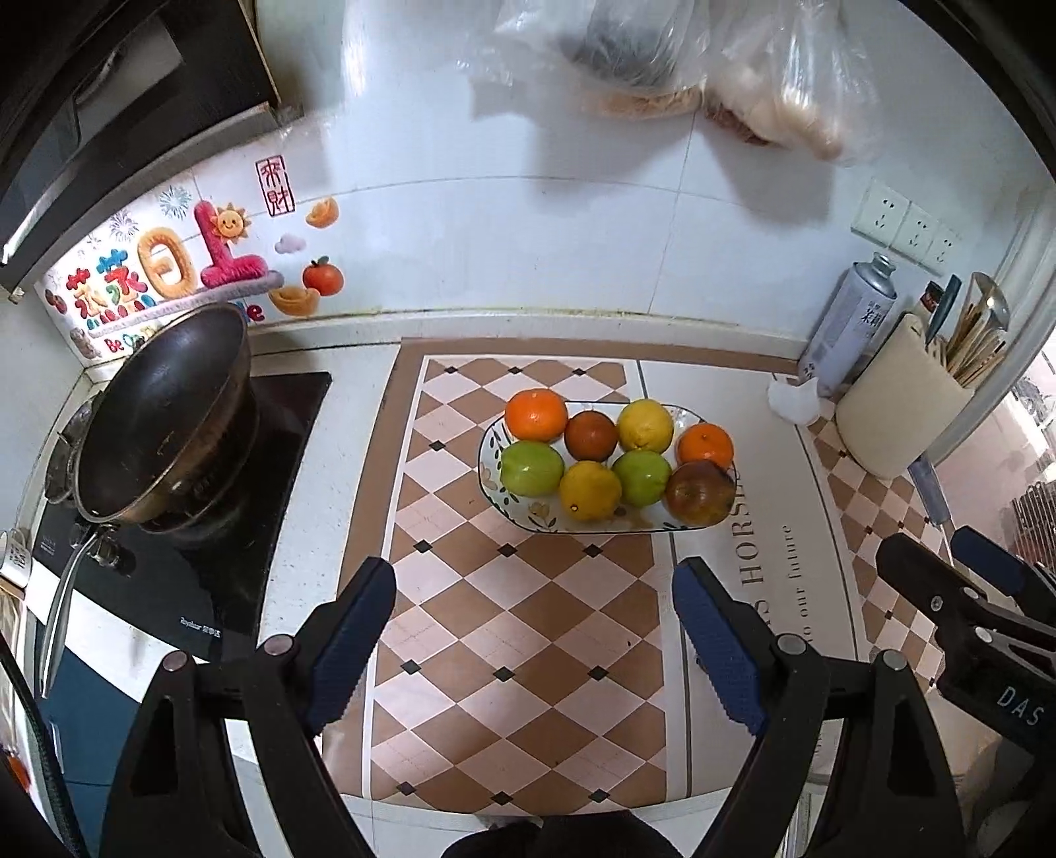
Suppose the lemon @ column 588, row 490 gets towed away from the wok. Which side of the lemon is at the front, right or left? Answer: right
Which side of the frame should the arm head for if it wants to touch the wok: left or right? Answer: left
